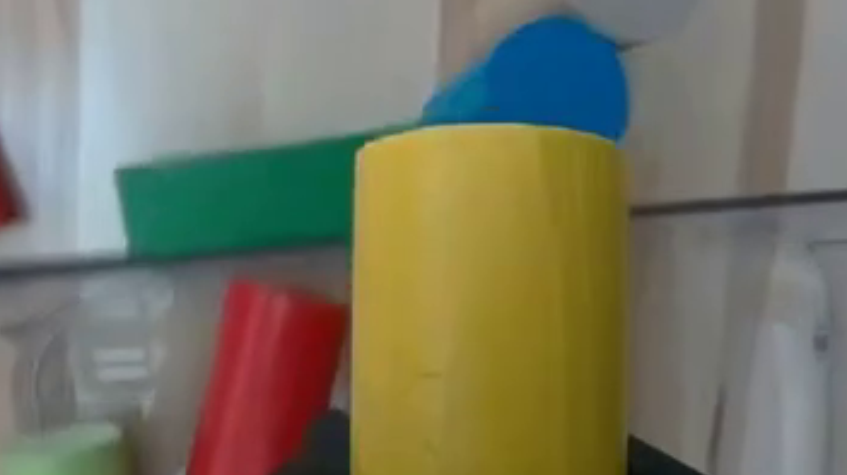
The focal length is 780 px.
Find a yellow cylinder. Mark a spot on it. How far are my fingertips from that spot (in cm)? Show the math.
Where the fingertips would meet: at (463, 457), depth ≈ 11.0 cm
Yellow cylinder: at (491, 435), depth ≈ 7.6 cm
Forward = object depth - fingertip depth = 7.6 - 11.0 = -3.4 cm
Right of the fingertips ≈ 0.0 cm
Down from the fingertips ≈ -0.8 cm
Straight-line distance = sqrt(forward^2 + right^2 + down^2) = sqrt((-3.4)^2 + 0.0^2 + (-0.8)^2) = 3.5 cm
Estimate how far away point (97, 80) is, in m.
0.184
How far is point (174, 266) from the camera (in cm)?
19.2
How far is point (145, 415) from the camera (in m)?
0.195
